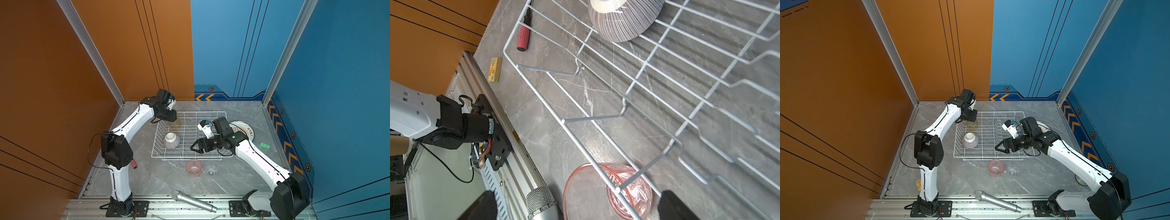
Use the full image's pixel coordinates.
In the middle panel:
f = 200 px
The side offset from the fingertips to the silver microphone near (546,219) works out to 49 millimeters left.
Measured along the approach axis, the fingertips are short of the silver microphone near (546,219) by 122 millimeters.
